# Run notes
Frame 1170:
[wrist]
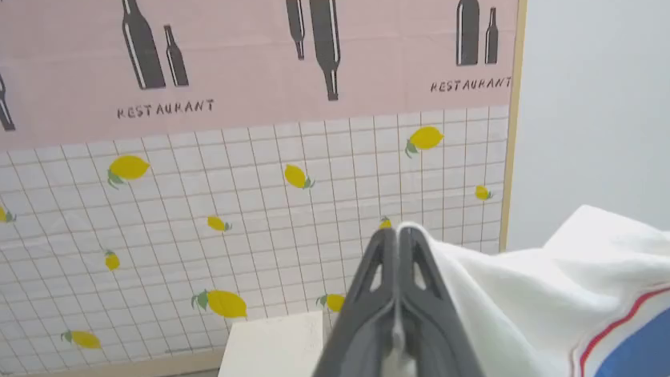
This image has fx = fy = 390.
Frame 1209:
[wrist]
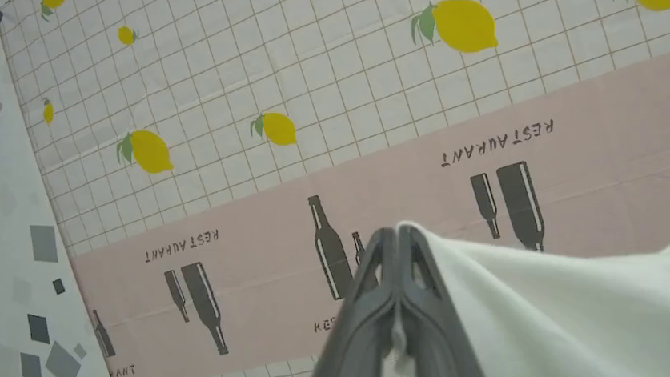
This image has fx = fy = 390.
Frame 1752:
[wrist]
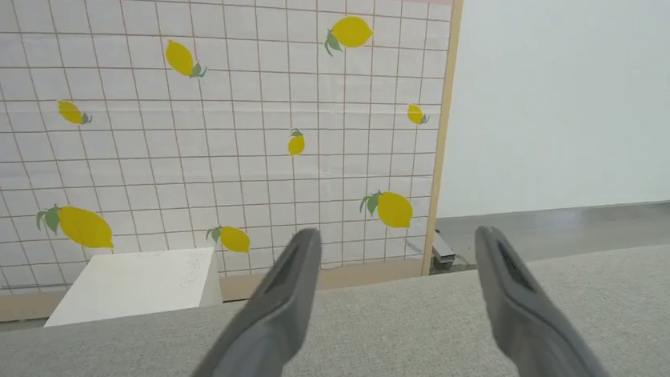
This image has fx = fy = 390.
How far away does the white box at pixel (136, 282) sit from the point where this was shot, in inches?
Somewhere near 28.0in.
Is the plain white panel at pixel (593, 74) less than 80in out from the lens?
Yes.
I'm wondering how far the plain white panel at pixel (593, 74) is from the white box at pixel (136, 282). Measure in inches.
I get 47.0in.
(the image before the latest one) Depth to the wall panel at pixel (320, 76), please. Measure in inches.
It's roughly 26.0in from the lens.
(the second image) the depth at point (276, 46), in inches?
Point (276, 46) sits about 26.9in away.
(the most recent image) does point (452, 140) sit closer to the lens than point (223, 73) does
No.
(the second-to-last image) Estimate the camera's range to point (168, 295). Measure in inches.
That's 30.6in.
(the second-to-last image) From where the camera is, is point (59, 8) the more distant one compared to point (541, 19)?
Yes.
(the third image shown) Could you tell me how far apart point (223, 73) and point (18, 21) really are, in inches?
Approximately 11.5in.
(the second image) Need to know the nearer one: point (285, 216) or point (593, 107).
That would be point (593, 107).
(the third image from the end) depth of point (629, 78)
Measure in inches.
The camera is 39.1in from point (629, 78).
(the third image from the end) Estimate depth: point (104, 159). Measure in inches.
Maybe 31.4in.
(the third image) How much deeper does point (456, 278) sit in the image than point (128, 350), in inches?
Around 3.2in, I think.
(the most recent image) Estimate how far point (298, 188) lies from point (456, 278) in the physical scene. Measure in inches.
Estimated: 19.1in.
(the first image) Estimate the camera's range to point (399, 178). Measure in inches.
About 33.5in.
